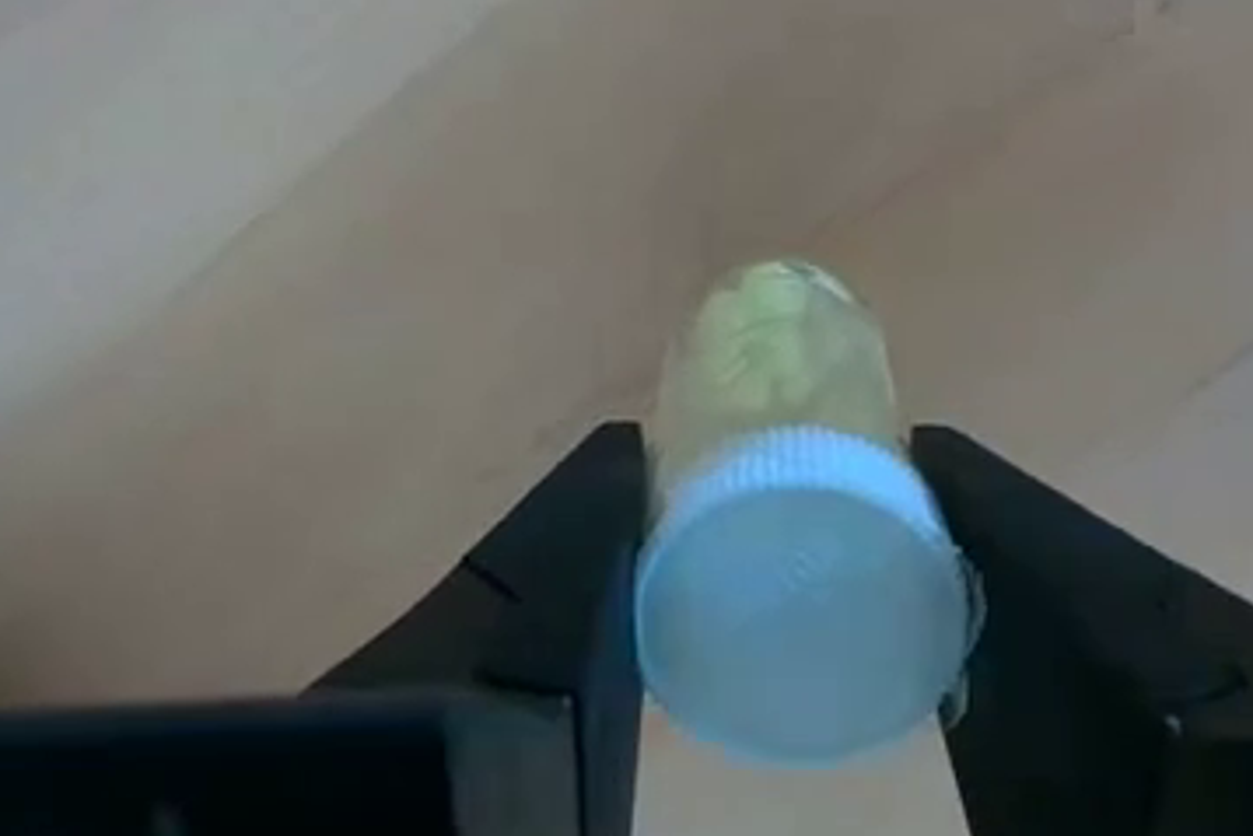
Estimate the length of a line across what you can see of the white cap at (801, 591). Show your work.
Actual size ≈ 2.6 cm
Edge pixels: (801, 428), (801, 764)
Size in pixels = 764 − 428 = 336 px
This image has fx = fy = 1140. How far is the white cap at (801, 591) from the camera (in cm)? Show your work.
Distance = focal length × actual size ÷ size in pixels = 1140 × 2.6 ÷ 336 = 8.8 cm
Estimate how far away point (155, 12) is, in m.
0.142
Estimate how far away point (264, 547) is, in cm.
16.7
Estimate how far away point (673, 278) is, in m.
0.149
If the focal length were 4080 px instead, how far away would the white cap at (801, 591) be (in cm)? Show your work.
Distance = focal length × actual size ÷ size in pixels = 4080 × 2.6 ÷ 336 = 31.6 cm
